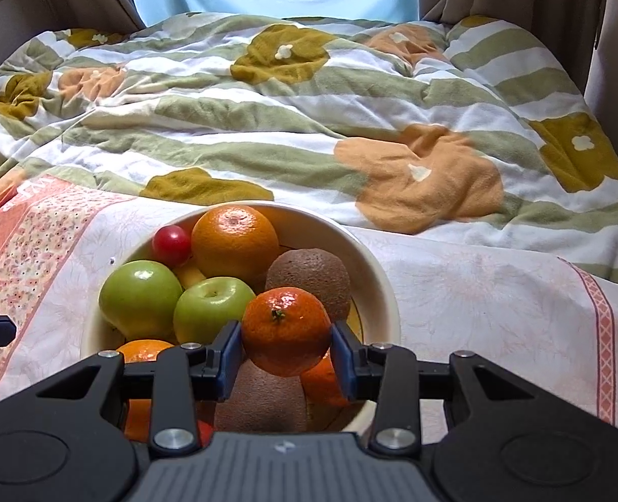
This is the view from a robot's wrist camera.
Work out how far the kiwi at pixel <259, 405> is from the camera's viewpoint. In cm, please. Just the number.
17.9
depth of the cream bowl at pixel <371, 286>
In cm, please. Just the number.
23.1
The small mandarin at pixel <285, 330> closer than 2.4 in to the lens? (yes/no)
no
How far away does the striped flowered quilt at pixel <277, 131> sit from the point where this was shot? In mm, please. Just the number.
695
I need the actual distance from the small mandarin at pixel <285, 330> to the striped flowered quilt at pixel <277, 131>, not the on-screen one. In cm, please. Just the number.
62.6
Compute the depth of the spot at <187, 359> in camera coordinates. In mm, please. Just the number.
96
